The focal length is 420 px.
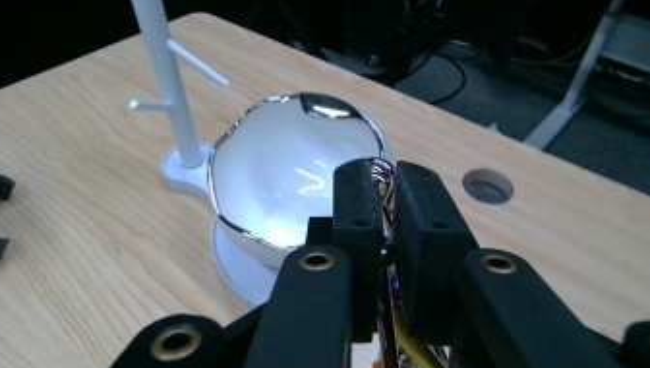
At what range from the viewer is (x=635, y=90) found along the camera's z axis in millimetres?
1672

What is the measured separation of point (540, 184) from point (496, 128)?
1.14 meters

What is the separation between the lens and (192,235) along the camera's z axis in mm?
370

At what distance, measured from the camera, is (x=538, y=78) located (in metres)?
1.73

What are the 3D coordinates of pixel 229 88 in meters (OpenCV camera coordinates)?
(-0.120, -0.121, 0.535)

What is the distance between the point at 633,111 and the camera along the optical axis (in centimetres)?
157.9

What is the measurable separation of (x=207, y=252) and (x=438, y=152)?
0.25 meters

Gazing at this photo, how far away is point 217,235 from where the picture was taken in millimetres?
352

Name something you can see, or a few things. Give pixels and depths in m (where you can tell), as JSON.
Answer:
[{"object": "tags", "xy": [413, 347]}, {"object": "white upright post", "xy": [157, 49], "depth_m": 0.328}, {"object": "shiny silver dome", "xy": [289, 171], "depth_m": 0.357}]

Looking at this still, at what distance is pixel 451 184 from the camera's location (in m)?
0.41

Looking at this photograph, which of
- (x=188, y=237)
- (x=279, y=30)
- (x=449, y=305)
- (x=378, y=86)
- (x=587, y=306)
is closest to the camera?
(x=449, y=305)

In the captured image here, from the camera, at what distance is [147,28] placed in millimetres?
317

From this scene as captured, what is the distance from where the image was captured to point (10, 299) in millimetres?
333

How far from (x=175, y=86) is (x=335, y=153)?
14.3 centimetres

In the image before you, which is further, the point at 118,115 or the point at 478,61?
the point at 478,61

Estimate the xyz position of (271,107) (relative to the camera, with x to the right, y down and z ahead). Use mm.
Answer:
(-41, -59, 330)

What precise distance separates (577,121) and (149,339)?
1.80m

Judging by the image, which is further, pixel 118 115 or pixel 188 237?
pixel 118 115
